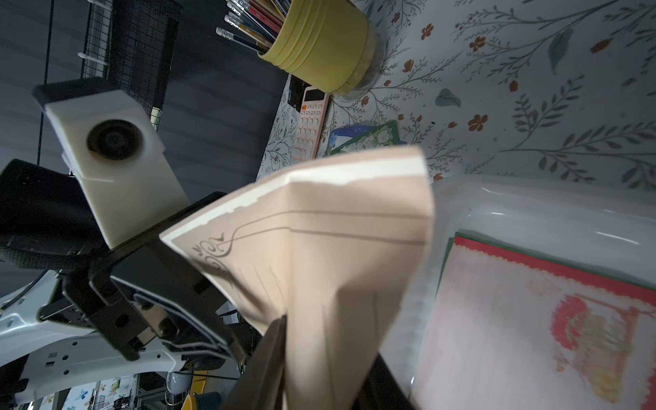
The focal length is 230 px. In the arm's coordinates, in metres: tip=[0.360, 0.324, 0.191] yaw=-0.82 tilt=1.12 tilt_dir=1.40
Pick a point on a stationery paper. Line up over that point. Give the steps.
Stationery paper: pixel (541, 336)
Going straight down, the gripper lands at: (477, 310)
Offset right in the picture ≈ 0.039 m
Offset up in the picture ≈ -0.014 m
Picture right, in the arm's axes = (cos(yaw), sin(yaw)) = (cos(-0.82), sin(-0.82)) = (0.682, -0.731)
Picture up, in the arm's axes = (-sin(yaw), cos(yaw)) = (0.731, 0.682)
Move = offset right · picture right + offset up · picture up = 0.039 · (0.682, -0.731) + (-0.014) · (0.731, 0.682) = (0.016, -0.038) m
Target = tip + move = (0.360, 0.324) + (0.016, -0.038) = (0.376, 0.286) m
Distance to move = √(0.016² + (-0.038)²) = 0.041 m
Lined up to begin with (within 0.02 m)? 0.041 ≥ 0.02, so no
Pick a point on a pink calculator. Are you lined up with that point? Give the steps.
Pink calculator: pixel (315, 98)
Going straight down, the gripper lands at: (477, 310)
Offset right in the picture ≈ -0.201 m
Offset up in the picture ≈ 0.336 m
Picture right, in the arm's axes = (cos(yaw), sin(yaw)) = (cos(-0.82), sin(-0.82)) = (0.682, -0.731)
Picture up, in the arm's axes = (-sin(yaw), cos(yaw)) = (0.731, 0.682)
Move = offset right · picture right + offset up · picture up = -0.201 · (0.682, -0.731) + 0.336 · (0.731, 0.682) = (0.109, 0.376) m
Target = tip + move = (0.360, 0.324) + (0.109, 0.376) = (0.469, 0.700) m
Distance to move = √(0.109² + 0.376²) = 0.391 m
Lined up (within 0.02 m)? 0.391 ≥ 0.02, so no
